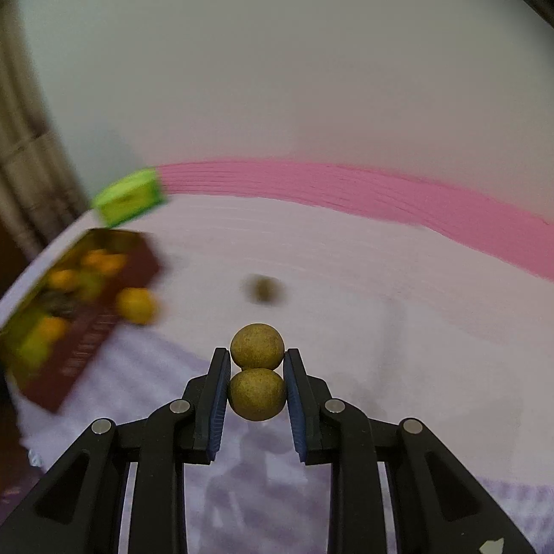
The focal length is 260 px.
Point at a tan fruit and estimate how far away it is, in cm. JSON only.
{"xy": [256, 345], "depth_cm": 11.0}
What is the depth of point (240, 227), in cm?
33.4
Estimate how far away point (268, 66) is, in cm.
32.7
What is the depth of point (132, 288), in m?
0.248
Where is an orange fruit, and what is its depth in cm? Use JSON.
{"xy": [135, 304], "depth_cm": 23.5}
